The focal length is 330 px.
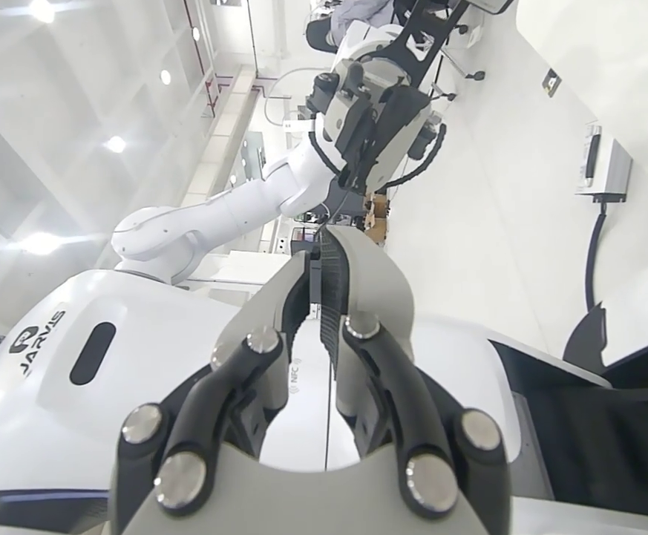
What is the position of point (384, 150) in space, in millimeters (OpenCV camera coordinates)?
(32, -64, 176)

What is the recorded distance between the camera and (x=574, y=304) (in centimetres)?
124.3

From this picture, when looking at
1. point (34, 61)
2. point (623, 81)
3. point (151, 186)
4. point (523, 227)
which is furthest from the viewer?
point (151, 186)

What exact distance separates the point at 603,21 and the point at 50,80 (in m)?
5.286

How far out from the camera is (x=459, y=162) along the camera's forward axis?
2.296 meters

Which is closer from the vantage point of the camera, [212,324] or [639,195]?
[212,324]

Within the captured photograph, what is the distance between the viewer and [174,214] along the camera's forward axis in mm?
536

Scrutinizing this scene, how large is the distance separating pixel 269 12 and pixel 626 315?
7.432 metres

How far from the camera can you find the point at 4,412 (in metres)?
0.329

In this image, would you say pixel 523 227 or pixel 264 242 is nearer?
pixel 523 227

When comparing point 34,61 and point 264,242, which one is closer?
point 34,61

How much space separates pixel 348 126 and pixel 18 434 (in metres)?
0.417

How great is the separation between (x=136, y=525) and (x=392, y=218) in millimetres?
4348

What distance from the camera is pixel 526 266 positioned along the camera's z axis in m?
1.524

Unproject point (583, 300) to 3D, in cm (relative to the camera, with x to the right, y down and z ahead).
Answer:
(90.9, 11.0, 121.1)

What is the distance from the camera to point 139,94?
485.0cm

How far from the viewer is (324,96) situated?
0.667 ft

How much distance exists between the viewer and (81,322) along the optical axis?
14.57 inches

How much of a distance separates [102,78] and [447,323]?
5.673 meters

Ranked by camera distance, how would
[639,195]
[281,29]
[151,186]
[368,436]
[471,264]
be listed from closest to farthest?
[368,436], [639,195], [471,264], [151,186], [281,29]

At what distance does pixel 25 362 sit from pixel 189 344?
161 millimetres

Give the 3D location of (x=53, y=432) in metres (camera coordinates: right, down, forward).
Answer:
(-0.263, 0.159, 0.322)

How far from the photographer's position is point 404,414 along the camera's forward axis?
6.9cm
